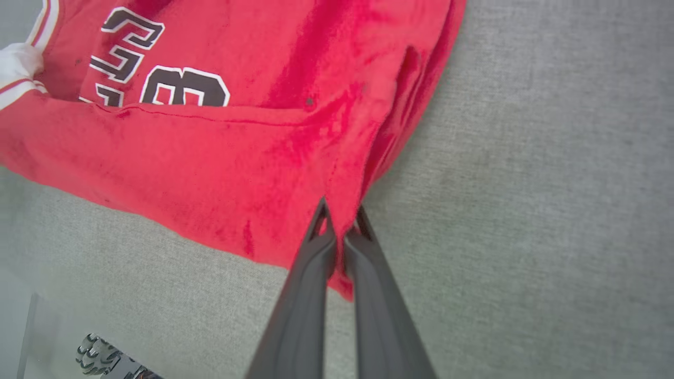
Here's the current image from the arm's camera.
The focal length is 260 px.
From the viewpoint of this photo, the spot at (453,59) is 0.134 m away.
The spot at (257,229) has a depth from the camera of 0.153 m.
From the viewpoint of this photo, the spot at (591,130) is 0.115 m away.
The spot at (278,96) lies at roughly 0.153 m from the camera.
